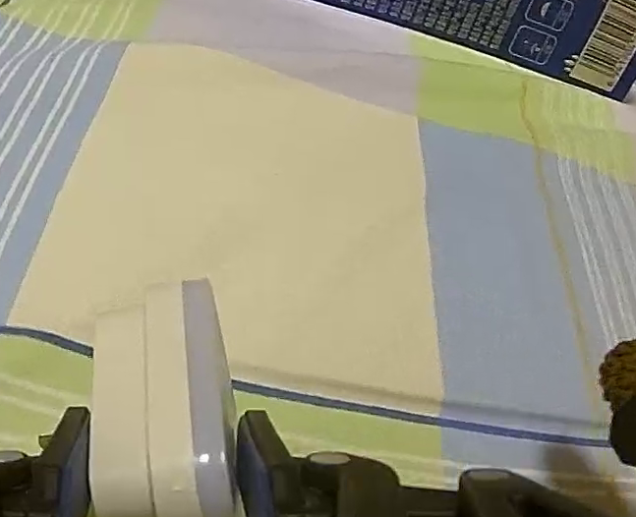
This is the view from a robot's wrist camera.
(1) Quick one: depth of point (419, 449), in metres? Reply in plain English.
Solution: Measured from the camera, point (419, 449) is 0.230 metres away.
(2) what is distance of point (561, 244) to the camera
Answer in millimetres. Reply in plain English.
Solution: Point (561, 244) appears at a camera distance of 333 millimetres.
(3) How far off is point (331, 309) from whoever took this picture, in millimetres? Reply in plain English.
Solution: The camera is separated from point (331, 309) by 258 millimetres.
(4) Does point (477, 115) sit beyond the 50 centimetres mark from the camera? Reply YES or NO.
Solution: NO.
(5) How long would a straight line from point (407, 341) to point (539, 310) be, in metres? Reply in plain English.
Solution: Point (539, 310) lies at a distance from point (407, 341) of about 0.071 metres.
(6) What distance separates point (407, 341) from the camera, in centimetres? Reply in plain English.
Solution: The camera sees point (407, 341) at a depth of 26.0 centimetres.
